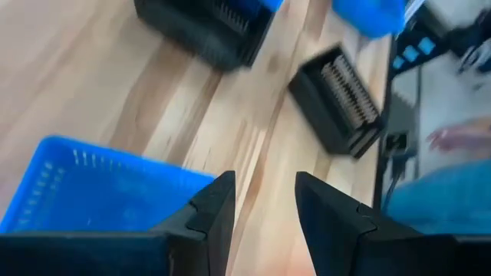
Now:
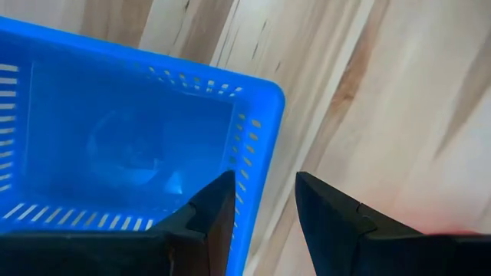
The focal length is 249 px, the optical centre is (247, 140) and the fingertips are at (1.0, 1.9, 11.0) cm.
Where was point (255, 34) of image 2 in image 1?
[205, 155]
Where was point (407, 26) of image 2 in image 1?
[279, 155]
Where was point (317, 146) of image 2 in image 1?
[240, 224]
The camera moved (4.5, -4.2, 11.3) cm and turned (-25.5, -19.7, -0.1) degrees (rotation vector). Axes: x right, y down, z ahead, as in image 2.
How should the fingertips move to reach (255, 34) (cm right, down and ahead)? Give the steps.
Match in image 1: (205, 155)
Lens distortion: small
With the camera's turn undone = (205, 155) rotated by (25.5, 19.7, 0.1) degrees = (293, 38)
Shift in x = 293 - 255 = 38 px
Pixels from centre = 293 - 247 = 46 px
Depth = (focal length · move right - pixels from centre · move ahead) / shift = (249 · 4.5 - 46 · 11.3) / 38 = (1120.5 - 519.8) / 38 = 600.7 / 38 = 15.8 cm
Right of the camera = (x - centre x) · depth / focal length = (255 - 247) · 15.8 / 249 = 0.5 cm
Down from the camera = (y - centre y) · depth / focal length = (34 - 140) · 15.8 / 249 = -6.7 cm
Offset = (right, down, depth) - fingertips = (0.5, -6.7, 15.8) - (1.0, 1.9, 11.0) = (-0.5, -8.6, 4.8) cm
If I closed now, would that point be between the fingertips? no
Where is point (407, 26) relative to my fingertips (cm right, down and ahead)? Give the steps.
Match in image 1: (279, 155)
Lens distortion: small
With the camera's turn undone = (279, 155) rotated by (25.5, 19.7, 0.1) degrees = (383, 33)
Shift in x = 383 - 407 = -24 px
Pixels from centre = 383 - 247 = 136 px
Depth = (focal length · move right - pixels from centre · move ahead) / shift = (249 · 4.5 - 136 · 11.3) / (-24) = (1120.5 - 1536.8) / (-24) = -416.3 / (-24) = 17.3 cm
Right of the camera ≈ 11.3 cm
Down from the camera ≈ -8.0 cm
Offset = (right, down, depth) - fingertips = (11.3, -8.0, 17.3) - (1.0, 1.9, 11.0) = (10.3, -9.9, 6.3) cm
If I closed now, would that point be between the fingertips? no
